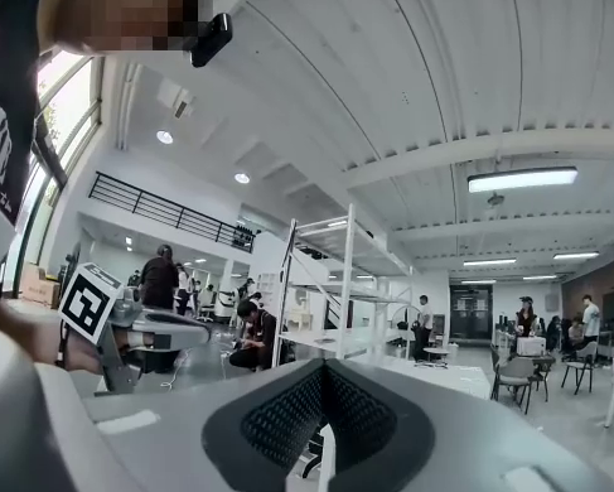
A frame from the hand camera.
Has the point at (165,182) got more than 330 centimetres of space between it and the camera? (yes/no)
yes
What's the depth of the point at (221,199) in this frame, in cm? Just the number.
689
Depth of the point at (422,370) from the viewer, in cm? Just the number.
59
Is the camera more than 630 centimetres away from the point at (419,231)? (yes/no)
no
